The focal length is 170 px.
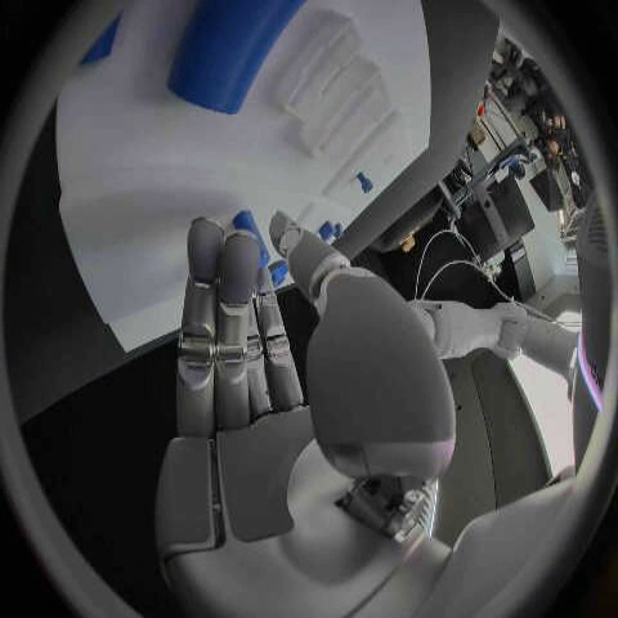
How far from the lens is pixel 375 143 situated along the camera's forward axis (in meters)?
0.14

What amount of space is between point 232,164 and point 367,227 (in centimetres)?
42.7

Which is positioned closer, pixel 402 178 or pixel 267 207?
pixel 267 207

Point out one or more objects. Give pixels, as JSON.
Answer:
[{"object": "big blue cylinder", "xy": [232, 53]}]

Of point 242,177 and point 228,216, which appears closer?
point 242,177

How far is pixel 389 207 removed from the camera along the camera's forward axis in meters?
0.40

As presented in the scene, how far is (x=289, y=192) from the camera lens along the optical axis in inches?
5.93

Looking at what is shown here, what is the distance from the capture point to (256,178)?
0.375 ft

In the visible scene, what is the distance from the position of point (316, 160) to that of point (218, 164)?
0.285ft

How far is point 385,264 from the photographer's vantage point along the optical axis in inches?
107.91

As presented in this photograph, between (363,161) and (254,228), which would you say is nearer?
(254,228)

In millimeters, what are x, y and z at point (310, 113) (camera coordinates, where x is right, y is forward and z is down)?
(5, 90, -107)

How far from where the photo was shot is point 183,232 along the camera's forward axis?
107 millimetres

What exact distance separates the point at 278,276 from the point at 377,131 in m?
0.21

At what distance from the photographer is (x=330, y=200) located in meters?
0.20

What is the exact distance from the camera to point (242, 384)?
0.272ft

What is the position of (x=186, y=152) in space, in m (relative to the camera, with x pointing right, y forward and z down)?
(-0.064, 0.065, -0.067)

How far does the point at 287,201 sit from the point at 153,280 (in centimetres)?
14.1
